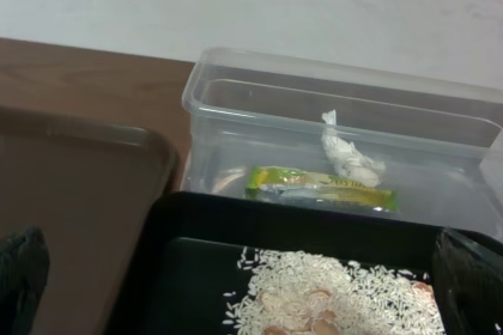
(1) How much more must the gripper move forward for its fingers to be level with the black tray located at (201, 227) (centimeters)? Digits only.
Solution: 17.3
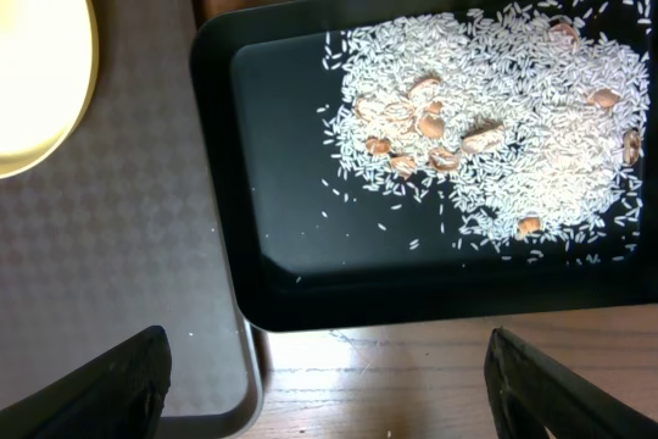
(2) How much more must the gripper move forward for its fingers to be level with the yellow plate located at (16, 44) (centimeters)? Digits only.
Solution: 20.5
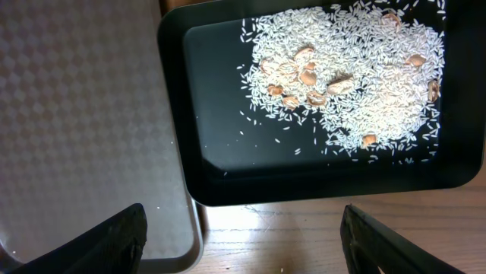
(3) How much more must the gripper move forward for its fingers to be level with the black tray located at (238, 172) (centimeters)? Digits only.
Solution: 16.5
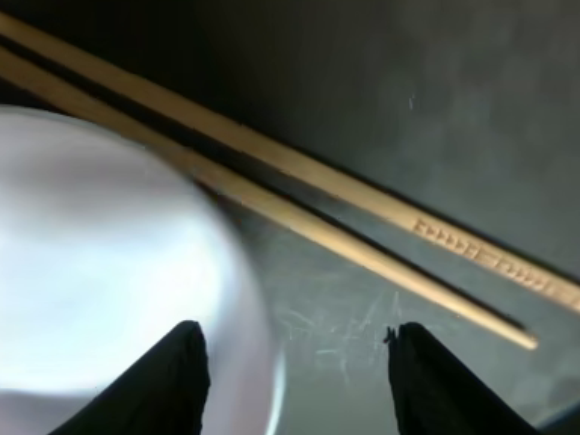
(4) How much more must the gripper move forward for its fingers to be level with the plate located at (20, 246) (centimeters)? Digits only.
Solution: 5.1
